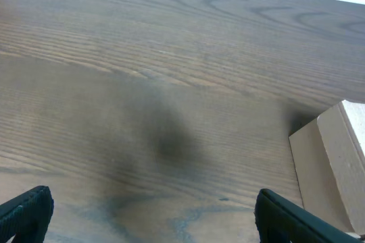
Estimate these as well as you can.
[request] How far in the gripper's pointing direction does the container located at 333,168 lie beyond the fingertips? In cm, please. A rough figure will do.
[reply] 13 centimetres
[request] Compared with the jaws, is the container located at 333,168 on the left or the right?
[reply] right
